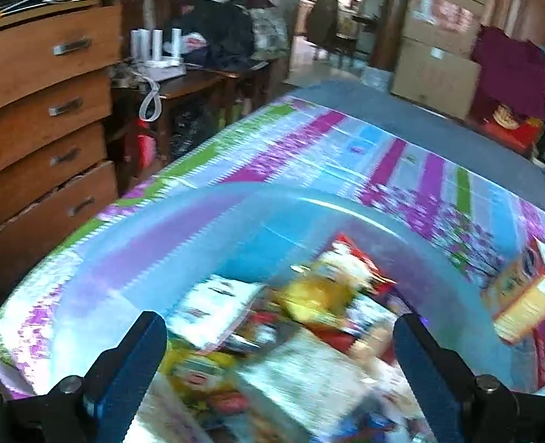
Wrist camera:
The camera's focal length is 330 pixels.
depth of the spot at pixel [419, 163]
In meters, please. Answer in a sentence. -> From the lens, the spot at pixel [419, 163] is about 0.747 m away.
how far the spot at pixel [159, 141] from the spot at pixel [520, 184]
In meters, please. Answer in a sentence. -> The straight-line distance between the spot at pixel [159, 141] and the spot at pixel [520, 184] is 1.349 m.
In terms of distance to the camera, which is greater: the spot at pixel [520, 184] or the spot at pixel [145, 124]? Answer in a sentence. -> Between the spot at pixel [145, 124] and the spot at pixel [520, 184], the one that lies farther from the camera is the spot at pixel [145, 124].
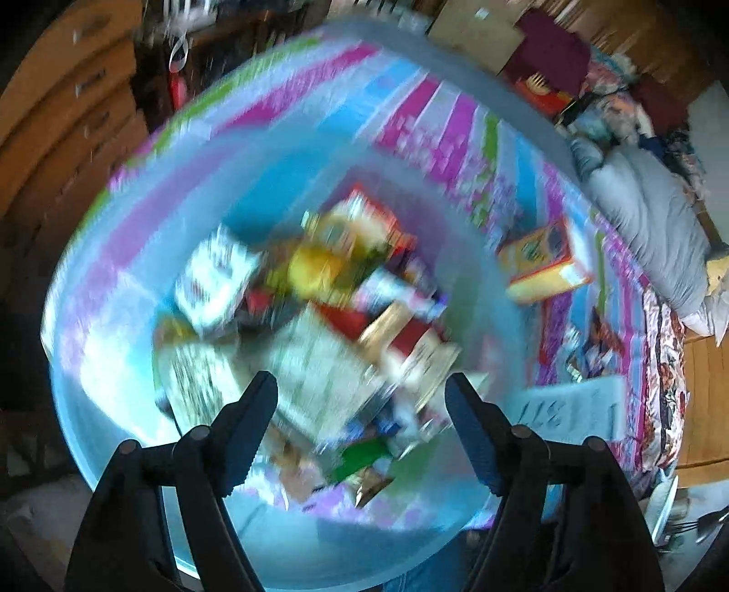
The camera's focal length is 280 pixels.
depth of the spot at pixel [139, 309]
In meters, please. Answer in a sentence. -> From the lens, the spot at pixel [139, 309] is about 0.223 m away.
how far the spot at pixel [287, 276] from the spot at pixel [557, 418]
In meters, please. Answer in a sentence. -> The straight-line distance between the spot at pixel [287, 276] and the spot at pixel [557, 418] is 0.313 m.
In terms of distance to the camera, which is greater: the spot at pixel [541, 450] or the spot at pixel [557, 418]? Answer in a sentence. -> Between the spot at pixel [557, 418] and the spot at pixel [541, 450], the one that lies farther from the camera is the spot at pixel [557, 418].
